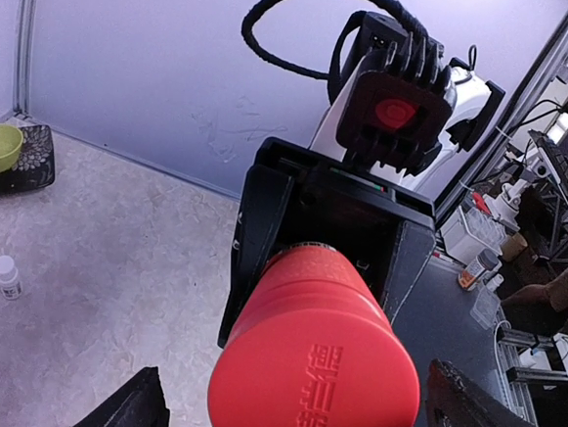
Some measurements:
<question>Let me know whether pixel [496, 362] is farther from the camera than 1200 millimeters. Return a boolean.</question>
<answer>false</answer>
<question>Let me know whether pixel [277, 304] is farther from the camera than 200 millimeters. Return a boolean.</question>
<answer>false</answer>
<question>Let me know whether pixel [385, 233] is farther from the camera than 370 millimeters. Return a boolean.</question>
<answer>false</answer>
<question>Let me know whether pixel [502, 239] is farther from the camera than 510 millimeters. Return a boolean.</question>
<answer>true</answer>
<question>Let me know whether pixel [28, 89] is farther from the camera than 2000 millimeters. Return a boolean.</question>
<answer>false</answer>
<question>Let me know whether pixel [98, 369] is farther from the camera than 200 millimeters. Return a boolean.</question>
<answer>true</answer>
